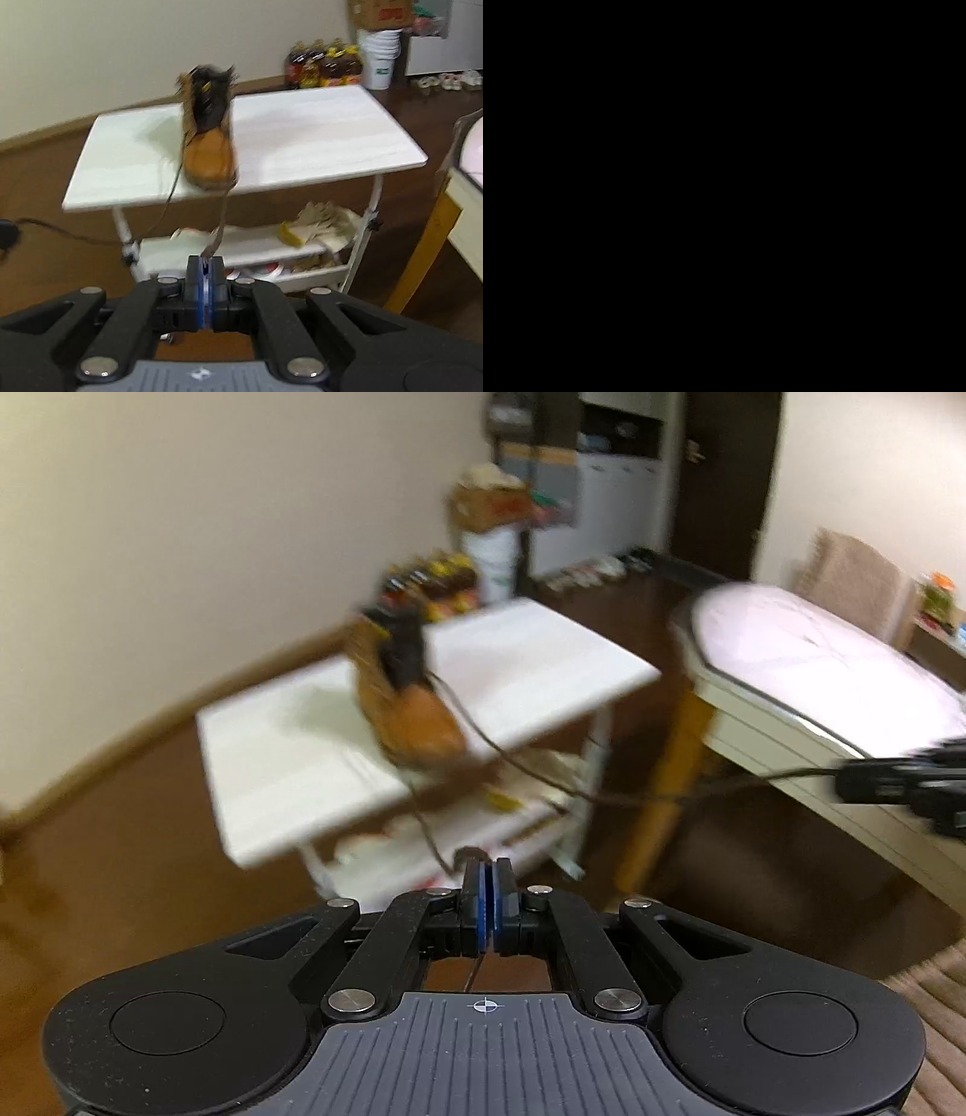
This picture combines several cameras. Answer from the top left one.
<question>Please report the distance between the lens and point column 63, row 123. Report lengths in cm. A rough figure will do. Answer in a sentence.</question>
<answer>Seen from the camera, point column 63, row 123 lies at a depth of 210 cm.</answer>
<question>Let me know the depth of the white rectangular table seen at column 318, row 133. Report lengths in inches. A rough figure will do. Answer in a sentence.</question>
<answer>The white rectangular table seen at column 318, row 133 is at a depth of 31 in.</answer>
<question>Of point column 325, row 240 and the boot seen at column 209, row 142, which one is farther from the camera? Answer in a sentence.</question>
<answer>Of the boot seen at column 209, row 142 and point column 325, row 240, the one sitting further away is point column 325, row 240.</answer>
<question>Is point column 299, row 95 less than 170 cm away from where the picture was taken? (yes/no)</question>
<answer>yes</answer>
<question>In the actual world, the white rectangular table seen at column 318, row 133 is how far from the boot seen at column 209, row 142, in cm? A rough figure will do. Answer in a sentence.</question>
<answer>The direct distance between the white rectangular table seen at column 318, row 133 and the boot seen at column 209, row 142 works out to 28 cm.</answer>
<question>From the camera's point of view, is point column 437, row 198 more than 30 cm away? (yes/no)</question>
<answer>yes</answer>
